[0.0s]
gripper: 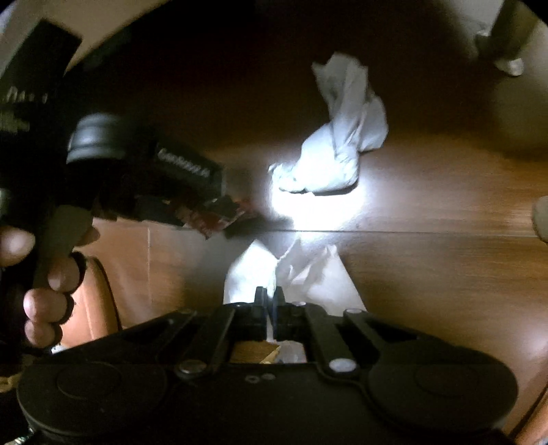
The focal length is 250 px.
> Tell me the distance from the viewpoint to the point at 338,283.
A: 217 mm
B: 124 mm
A
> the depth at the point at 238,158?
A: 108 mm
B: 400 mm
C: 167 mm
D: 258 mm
D
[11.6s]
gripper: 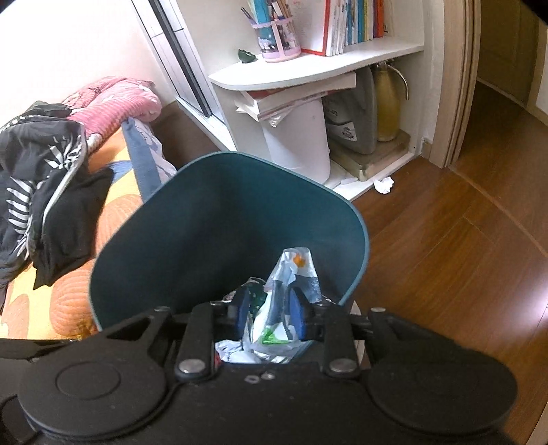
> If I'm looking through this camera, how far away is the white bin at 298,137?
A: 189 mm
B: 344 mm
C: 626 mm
C
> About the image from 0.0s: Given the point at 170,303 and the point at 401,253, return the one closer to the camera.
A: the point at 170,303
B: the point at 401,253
B
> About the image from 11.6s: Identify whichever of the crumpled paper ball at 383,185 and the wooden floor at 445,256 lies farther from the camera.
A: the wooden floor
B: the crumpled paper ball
B
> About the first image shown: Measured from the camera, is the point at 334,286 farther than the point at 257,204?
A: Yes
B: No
B
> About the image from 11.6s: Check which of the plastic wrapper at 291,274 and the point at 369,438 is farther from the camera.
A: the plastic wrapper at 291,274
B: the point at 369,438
A
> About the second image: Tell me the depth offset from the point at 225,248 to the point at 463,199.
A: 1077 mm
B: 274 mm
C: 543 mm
B
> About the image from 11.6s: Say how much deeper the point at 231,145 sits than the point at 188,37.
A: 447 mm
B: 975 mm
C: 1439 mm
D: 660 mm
A
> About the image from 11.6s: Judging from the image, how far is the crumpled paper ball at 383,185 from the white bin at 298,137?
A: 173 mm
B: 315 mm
B
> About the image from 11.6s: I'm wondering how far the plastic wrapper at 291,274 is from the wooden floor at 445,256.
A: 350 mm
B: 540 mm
B
